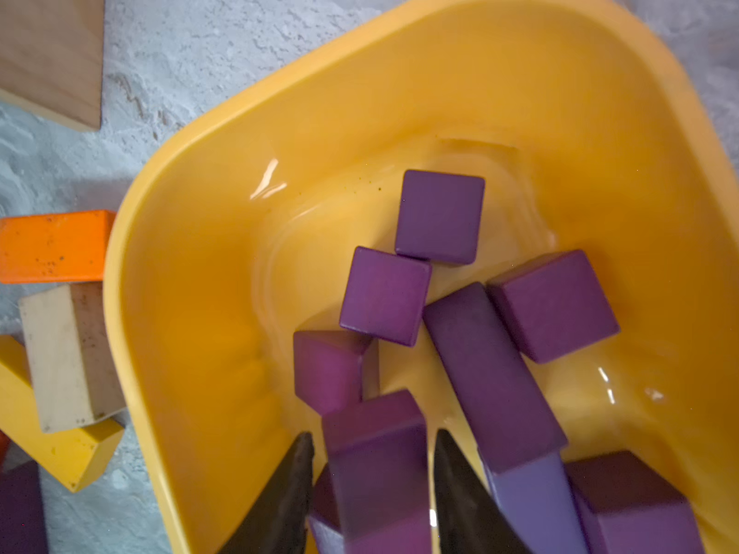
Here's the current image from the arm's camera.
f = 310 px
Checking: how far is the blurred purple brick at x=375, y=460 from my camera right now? 0.086 meters, roughly.
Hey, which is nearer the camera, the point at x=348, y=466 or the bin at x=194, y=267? Looks like the point at x=348, y=466.
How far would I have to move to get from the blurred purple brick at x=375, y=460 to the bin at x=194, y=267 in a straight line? It's about 0.089 meters.
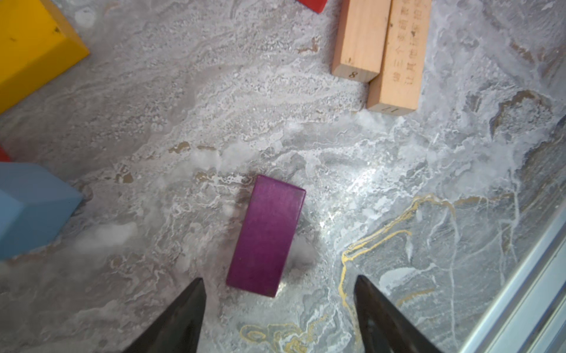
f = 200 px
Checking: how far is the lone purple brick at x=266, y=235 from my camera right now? 0.108 meters, roughly.
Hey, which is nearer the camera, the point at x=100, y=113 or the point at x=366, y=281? Looks like the point at x=366, y=281.
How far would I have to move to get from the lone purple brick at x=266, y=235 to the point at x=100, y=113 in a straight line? It's about 0.112 meters.
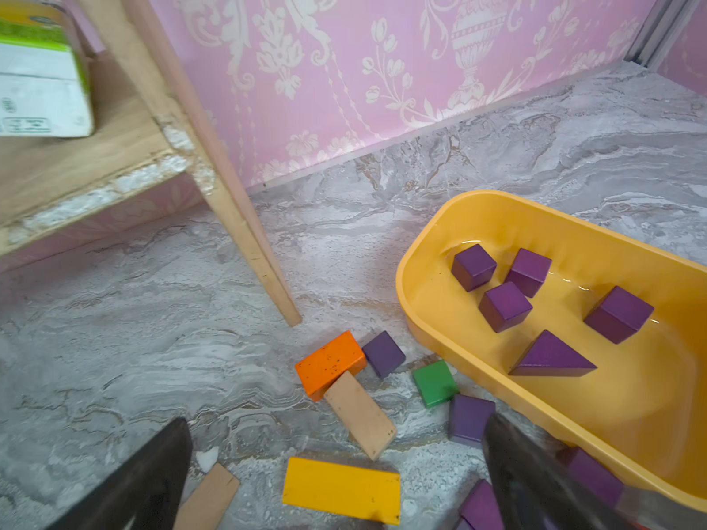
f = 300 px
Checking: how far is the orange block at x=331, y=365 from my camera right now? 0.267 meters, roughly.
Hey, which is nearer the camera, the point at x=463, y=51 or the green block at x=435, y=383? Looks like the green block at x=435, y=383.
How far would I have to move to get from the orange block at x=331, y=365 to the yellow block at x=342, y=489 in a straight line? It's about 0.086 meters.
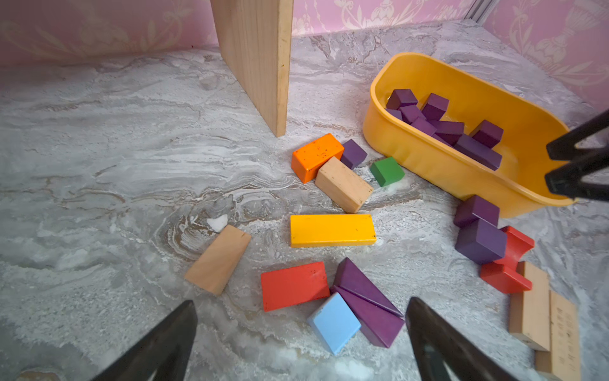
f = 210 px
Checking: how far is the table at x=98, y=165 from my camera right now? 0.246 meters, roughly.
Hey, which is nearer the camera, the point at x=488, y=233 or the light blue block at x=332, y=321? Looks like the light blue block at x=332, y=321.
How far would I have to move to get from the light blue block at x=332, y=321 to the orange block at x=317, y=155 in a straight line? It's about 0.158 meters.
